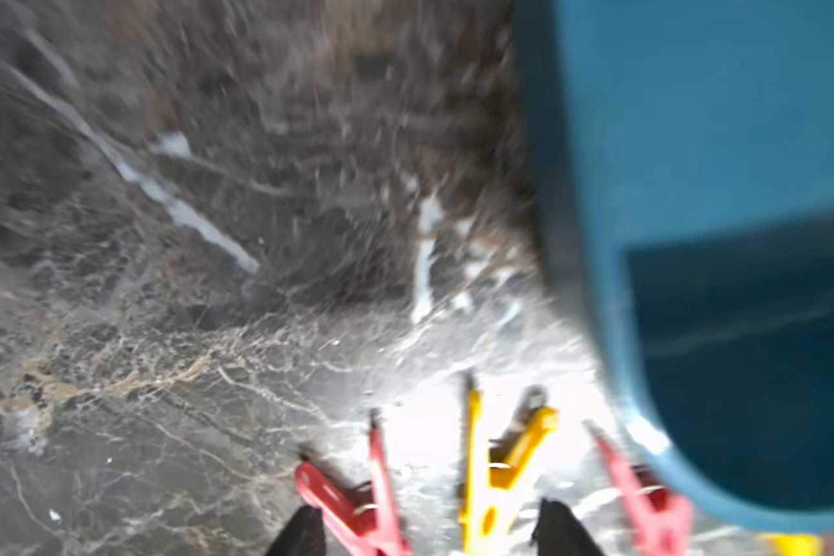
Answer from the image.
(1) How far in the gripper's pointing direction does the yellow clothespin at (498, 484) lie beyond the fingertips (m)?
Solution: 0.041 m from the fingertips.
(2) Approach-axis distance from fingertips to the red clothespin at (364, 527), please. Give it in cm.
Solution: About 3.5 cm.
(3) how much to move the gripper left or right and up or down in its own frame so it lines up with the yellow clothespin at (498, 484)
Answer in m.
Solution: You'd move 0.025 m right and 0.039 m down.
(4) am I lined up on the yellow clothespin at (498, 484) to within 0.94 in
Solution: no
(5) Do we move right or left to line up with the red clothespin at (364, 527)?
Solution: Pretty sure it's left.
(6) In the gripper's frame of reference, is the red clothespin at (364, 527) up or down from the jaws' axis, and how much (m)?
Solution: Shift 0.053 m down.
